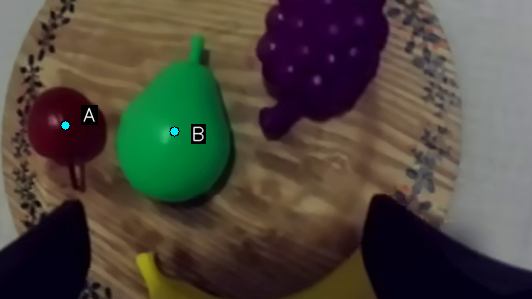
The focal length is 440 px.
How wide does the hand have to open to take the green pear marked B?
approximately 6.7 cm
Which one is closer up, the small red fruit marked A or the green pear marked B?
the green pear
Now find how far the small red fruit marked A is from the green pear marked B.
approximately 8.6 cm
